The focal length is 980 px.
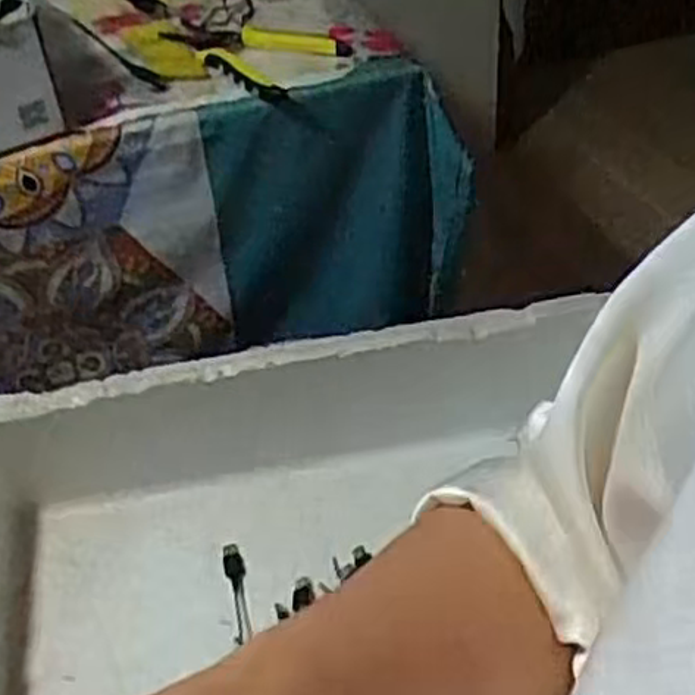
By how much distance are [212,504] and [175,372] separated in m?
0.14

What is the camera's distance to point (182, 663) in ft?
2.71

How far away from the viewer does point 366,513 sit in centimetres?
87.1

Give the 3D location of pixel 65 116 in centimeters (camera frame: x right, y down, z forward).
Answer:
(-21.3, -17.4, 73.8)

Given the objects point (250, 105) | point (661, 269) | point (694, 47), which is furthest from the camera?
point (694, 47)

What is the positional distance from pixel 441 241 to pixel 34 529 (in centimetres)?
45.4

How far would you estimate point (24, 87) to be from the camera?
2.308 feet

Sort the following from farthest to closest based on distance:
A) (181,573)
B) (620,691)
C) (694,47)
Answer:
(694,47)
(181,573)
(620,691)

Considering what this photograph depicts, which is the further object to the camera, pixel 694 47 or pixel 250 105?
pixel 694 47

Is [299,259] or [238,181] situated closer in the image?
[238,181]

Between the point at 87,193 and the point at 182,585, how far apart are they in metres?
0.34

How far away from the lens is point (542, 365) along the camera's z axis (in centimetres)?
85.1

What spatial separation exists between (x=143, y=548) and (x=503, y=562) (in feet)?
1.88

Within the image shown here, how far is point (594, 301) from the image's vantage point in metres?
0.83

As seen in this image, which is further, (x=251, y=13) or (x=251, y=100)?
(x=251, y=13)

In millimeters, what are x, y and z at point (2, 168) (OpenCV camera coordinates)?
(-255, -133, 726)

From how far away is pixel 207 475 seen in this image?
878 millimetres

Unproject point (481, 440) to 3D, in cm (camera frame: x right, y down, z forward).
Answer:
(12.2, 8.4, 89.3)

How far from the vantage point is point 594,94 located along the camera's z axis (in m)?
1.02

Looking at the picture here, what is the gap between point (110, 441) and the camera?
0.83m

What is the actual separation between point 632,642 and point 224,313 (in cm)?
67.9

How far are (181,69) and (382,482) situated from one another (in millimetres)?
396

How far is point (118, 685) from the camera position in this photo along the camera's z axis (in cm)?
81.7
